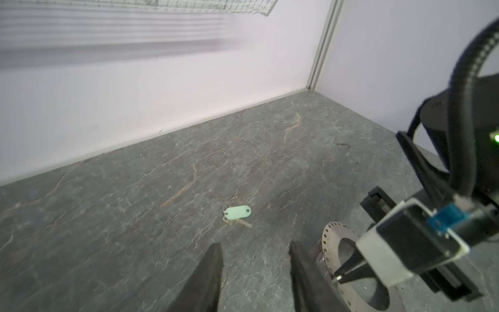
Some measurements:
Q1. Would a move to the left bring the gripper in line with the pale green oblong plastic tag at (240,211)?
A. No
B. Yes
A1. B.

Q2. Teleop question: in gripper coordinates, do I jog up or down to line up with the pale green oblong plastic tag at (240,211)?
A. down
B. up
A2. A.

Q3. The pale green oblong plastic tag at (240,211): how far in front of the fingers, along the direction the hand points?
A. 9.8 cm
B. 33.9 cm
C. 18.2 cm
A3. C.

